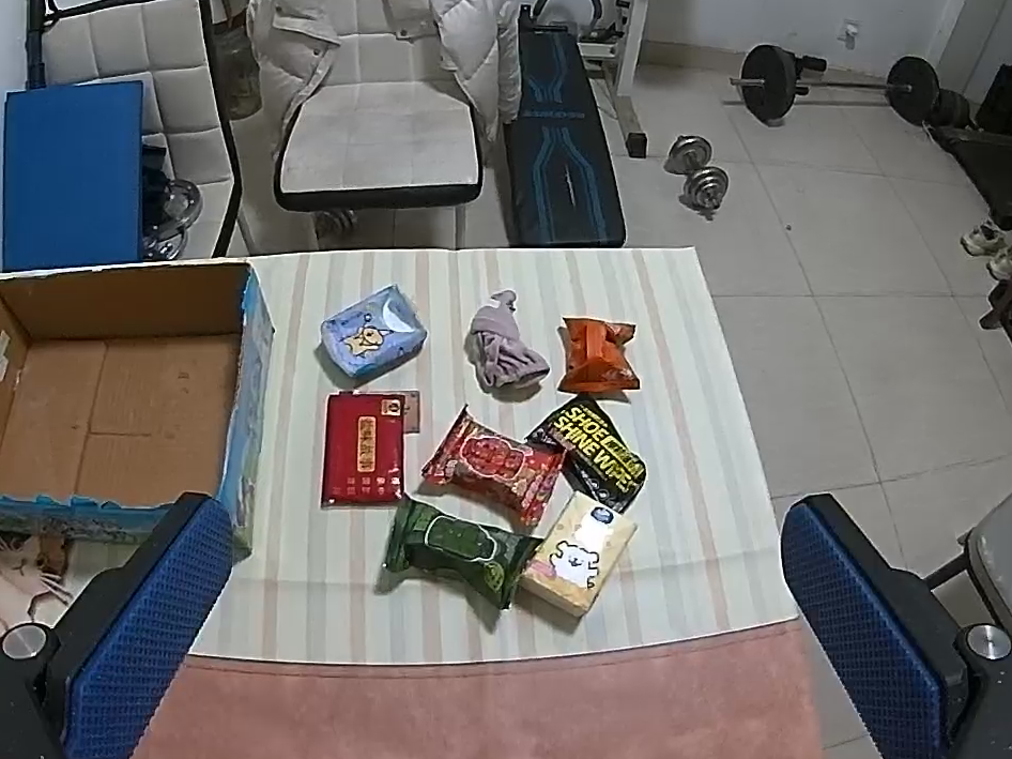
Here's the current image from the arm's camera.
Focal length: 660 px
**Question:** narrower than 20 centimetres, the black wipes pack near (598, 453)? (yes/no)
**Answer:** Yes

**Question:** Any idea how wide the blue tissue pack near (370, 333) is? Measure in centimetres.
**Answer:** 10.6 centimetres

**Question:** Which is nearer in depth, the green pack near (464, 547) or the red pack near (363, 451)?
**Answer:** The green pack

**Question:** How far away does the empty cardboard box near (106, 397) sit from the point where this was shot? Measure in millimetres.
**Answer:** 623 millimetres

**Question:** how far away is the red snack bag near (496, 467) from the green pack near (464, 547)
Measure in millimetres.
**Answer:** 90 millimetres

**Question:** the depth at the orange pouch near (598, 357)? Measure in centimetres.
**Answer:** 66.3 centimetres

